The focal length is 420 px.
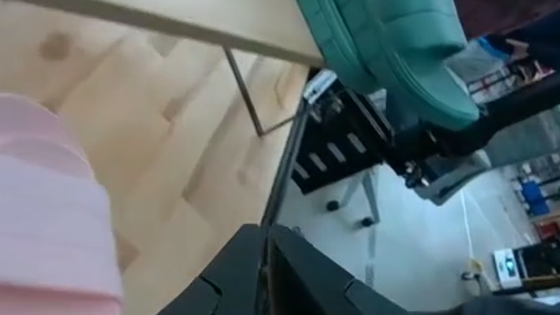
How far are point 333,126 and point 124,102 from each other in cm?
50.3

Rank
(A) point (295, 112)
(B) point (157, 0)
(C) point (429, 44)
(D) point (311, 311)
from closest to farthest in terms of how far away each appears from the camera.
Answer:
1. (D) point (311, 311)
2. (B) point (157, 0)
3. (C) point (429, 44)
4. (A) point (295, 112)

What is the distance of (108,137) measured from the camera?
1.136 feet

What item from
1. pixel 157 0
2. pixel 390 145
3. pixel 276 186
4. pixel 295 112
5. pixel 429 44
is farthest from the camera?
pixel 390 145

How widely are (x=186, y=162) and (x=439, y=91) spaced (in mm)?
236

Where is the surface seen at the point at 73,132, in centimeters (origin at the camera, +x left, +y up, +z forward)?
(16.5, 2.1, 31.9)

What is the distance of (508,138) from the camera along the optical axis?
6.940ft

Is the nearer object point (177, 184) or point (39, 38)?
point (39, 38)

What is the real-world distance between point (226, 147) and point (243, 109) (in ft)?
0.27

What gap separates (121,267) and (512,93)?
0.68 m

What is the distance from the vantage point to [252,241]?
0.09 m

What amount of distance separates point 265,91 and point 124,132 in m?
0.28

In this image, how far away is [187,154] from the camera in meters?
0.42

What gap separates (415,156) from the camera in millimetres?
824

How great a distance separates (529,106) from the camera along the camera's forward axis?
0.71 metres

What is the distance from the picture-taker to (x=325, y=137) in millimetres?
831

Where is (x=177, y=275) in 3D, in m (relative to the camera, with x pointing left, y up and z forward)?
(0.088, -0.101, 0.350)

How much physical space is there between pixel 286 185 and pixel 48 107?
0.32 metres

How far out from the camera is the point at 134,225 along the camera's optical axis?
0.33m

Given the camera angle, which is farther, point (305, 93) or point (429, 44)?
point (305, 93)

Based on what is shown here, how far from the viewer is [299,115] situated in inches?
25.80

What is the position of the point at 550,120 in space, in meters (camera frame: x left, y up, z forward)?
(-1.208, 0.165, 2.033)

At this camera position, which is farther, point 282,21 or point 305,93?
point 305,93
